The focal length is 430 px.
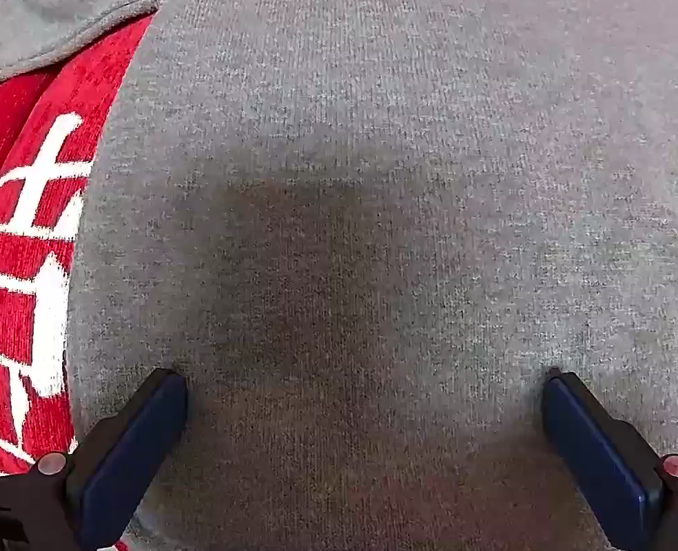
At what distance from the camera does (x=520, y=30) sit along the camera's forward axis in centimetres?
14.4

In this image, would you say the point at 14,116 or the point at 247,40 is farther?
the point at 14,116

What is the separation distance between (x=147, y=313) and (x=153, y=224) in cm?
2.8

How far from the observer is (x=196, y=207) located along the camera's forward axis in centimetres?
12.6

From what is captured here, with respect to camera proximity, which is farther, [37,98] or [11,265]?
[37,98]

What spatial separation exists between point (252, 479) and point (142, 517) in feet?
0.126

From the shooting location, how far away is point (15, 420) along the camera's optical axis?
0.116 meters

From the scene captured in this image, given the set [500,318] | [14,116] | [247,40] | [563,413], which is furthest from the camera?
[14,116]

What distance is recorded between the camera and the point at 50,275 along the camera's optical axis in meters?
0.125

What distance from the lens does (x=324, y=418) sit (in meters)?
0.111

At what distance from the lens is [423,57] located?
13.9cm

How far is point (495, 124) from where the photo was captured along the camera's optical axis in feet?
0.433

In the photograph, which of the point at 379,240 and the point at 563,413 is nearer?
the point at 563,413

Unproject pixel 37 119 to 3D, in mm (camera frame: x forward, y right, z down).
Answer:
(157, -146, -71)

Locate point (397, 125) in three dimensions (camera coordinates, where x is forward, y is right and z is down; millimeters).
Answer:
(132, 19, -49)

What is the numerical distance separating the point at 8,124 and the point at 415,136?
20.7 centimetres

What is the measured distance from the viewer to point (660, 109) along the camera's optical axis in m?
0.135

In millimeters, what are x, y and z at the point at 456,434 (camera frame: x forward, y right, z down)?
(108, 32, 44)

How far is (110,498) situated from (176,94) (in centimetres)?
12.9

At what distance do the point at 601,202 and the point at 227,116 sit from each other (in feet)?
0.430

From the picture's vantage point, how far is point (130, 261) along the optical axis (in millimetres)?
122

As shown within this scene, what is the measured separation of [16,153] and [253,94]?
123mm

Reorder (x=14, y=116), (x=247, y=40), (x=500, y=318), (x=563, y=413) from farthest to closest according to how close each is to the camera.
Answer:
1. (x=14, y=116)
2. (x=247, y=40)
3. (x=500, y=318)
4. (x=563, y=413)
